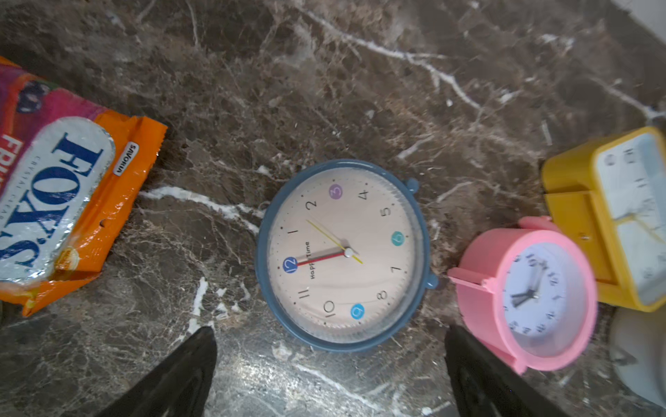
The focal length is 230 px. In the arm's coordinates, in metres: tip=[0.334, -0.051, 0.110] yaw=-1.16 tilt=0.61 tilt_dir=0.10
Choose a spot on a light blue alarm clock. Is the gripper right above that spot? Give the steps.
Light blue alarm clock: at (345, 275)
Where the gripper would land: (309, 297)
Offset right in the picture ≈ 0.025 m
Offset up in the picture ≈ 0.013 m
Picture right, in the arm's axes = (cos(yaw), sin(yaw)) = (cos(-1.16), sin(-1.16)) = (0.399, -0.917)
Picture up, in the arm's axes = (-sin(yaw), cos(yaw)) = (0.917, 0.399)
Move = offset right · picture right + offset up · picture up = 0.025 · (0.399, -0.917) + 0.013 · (0.917, 0.399) = (0.022, -0.018) m
Target = tip + move = (0.334, -0.051) + (0.022, -0.018) = (0.356, -0.069) m
Distance to move = √(0.022² + (-0.018)²) = 0.028 m
Lined up (within 0.02 m)? 0.028 ≥ 0.02, so no
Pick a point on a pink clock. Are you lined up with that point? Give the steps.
Pink clock: at (523, 278)
Where the gripper would land: (309, 297)
Offset right in the picture ≈ 0.184 m
Offset up in the picture ≈ 0.005 m
Picture right, in the arm's axes = (cos(yaw), sin(yaw)) = (cos(-1.16), sin(-1.16)) = (0.399, -0.917)
Picture up, in the arm's axes = (-sin(yaw), cos(yaw)) = (0.917, 0.399)
Move = offset right · picture right + offset up · picture up = 0.184 · (0.399, -0.917) + 0.005 · (0.917, 0.399) = (0.078, -0.167) m
Target = tip + move = (0.334, -0.051) + (0.078, -0.167) = (0.412, -0.218) m
Distance to move = √(0.078² + (-0.167)²) = 0.184 m
Lined up (within 0.02 m)? 0.184 ≥ 0.02, so no
